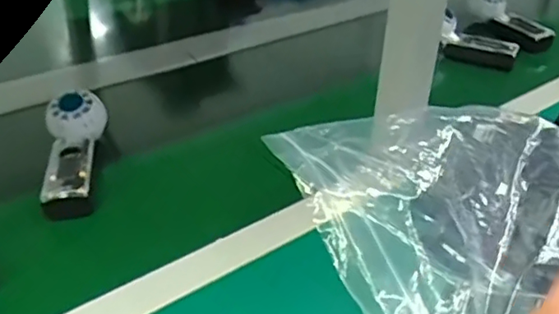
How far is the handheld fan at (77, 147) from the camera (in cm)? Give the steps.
Opposite edges: (78, 90), (69, 218)
Physical span ~ 13.4 cm
Apparent span = sqrt((78 - 69)**2 + (218 - 90)**2) = 128 px
Focal length ~ 580 px
Distance = focal length * physical span / apparent span = 580 * 13.4 / 128 = 60.7 cm
